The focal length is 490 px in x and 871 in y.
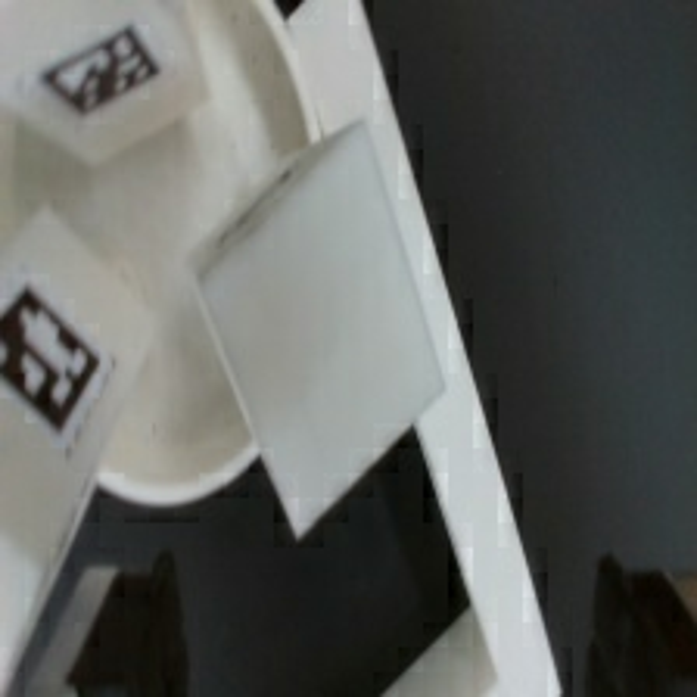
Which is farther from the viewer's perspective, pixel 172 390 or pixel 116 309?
pixel 172 390

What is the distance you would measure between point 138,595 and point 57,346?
0.064m

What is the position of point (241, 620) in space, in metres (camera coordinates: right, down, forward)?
(-0.046, 0.064, 0.201)

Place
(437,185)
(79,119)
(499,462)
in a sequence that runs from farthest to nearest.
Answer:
(499,462), (437,185), (79,119)

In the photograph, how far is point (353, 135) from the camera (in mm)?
90

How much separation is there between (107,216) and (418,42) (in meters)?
0.114

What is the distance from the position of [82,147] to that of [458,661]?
0.169 m

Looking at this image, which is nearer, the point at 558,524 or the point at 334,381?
the point at 334,381

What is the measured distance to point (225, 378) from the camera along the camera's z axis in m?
0.176

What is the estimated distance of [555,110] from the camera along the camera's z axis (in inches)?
7.45

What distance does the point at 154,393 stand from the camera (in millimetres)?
174

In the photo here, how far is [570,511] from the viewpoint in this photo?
216 mm

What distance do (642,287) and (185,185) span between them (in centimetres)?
18.3

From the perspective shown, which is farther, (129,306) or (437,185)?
(437,185)

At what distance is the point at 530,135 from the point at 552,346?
1.96 inches

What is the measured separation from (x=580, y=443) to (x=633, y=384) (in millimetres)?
27

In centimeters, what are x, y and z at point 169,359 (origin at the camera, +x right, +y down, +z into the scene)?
(-6.5, 0.3, 17.4)

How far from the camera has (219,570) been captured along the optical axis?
0.196 meters

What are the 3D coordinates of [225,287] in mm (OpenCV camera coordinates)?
(-23, -6, 90)

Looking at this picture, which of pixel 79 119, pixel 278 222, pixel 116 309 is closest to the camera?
pixel 278 222

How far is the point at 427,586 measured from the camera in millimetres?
211

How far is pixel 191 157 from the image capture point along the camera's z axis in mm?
170

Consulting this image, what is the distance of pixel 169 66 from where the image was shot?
0.120 metres
